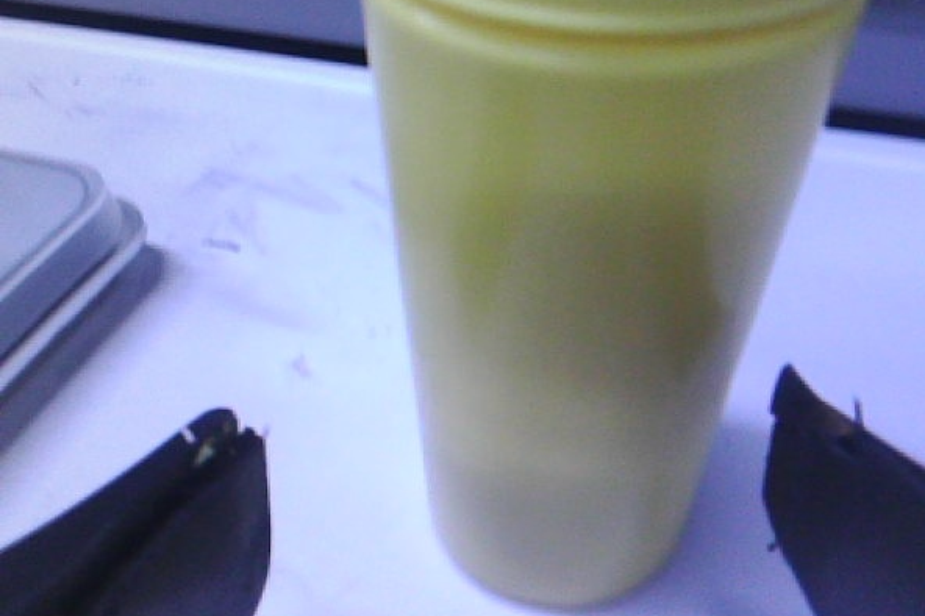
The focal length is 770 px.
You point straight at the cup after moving 0.3 inches right and 2.4 inches up.
